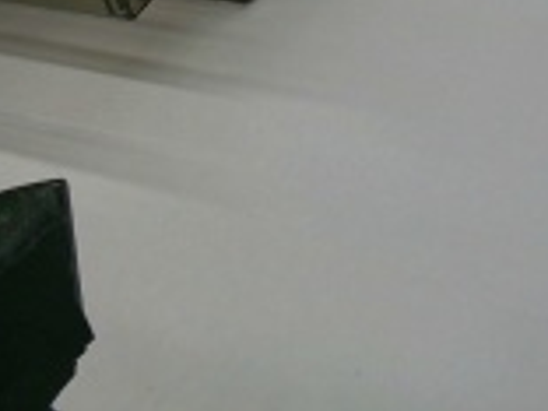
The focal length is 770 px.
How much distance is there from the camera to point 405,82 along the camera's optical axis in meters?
0.236

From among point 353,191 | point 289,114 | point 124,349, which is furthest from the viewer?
point 289,114

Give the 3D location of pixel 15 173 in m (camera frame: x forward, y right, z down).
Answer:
(0.228, -0.073, -0.010)

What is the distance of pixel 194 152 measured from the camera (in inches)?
8.82

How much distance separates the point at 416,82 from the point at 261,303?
9.3 cm

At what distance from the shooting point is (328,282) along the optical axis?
18.6 centimetres

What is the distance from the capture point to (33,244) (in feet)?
0.260

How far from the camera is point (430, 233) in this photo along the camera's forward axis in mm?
192

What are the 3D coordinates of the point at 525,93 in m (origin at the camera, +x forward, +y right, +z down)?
(0.226, 0.077, -0.035)

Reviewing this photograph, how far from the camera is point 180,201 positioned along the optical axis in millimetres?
211

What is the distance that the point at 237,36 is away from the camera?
26.4 cm

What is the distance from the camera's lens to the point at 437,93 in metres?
0.230

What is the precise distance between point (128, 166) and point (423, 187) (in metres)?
0.084

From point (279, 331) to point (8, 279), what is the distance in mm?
108

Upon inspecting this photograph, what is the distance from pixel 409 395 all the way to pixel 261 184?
0.075 meters

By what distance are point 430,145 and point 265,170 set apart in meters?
0.047

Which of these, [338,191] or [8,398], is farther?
[338,191]

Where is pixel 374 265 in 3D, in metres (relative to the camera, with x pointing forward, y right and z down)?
(0.187, 0.025, 0.014)

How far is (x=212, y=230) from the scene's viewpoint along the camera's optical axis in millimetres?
203

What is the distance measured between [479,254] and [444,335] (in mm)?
25

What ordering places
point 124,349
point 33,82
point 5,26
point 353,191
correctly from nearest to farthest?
point 124,349
point 353,191
point 33,82
point 5,26

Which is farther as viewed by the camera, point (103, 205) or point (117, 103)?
point (117, 103)

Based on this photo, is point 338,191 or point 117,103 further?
point 117,103
